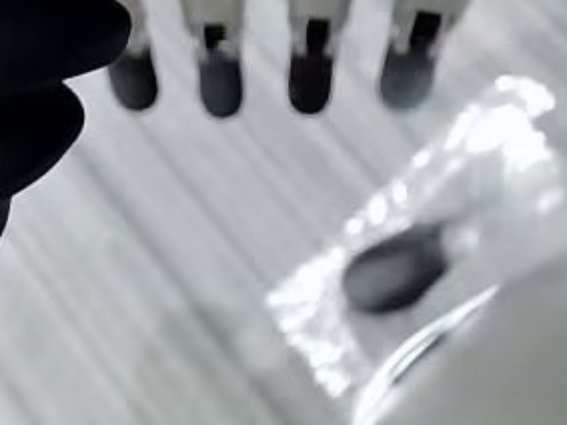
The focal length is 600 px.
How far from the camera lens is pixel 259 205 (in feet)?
2.03

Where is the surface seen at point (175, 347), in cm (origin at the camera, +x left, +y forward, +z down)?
(11.1, 62.4, 13.8)

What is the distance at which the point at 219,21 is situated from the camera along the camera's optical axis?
149 millimetres

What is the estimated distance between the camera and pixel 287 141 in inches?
24.22

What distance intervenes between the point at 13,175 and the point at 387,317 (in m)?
0.56

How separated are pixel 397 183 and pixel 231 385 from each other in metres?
0.26

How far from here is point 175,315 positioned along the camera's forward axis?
0.62 meters

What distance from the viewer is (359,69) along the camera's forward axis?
601mm

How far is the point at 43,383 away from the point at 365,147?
0.42 metres

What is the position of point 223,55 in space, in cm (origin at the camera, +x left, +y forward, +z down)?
(1.7, 16.8, -4.5)

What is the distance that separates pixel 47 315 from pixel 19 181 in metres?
0.61

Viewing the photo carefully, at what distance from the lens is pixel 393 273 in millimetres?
599

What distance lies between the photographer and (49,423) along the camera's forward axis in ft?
2.09

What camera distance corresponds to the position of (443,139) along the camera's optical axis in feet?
1.95

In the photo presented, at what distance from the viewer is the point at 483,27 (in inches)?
23.33

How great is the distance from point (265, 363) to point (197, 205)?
0.17 metres

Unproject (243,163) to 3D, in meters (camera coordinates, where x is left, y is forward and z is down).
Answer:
(0.041, 0.619, -0.051)

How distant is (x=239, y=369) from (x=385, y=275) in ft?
0.57
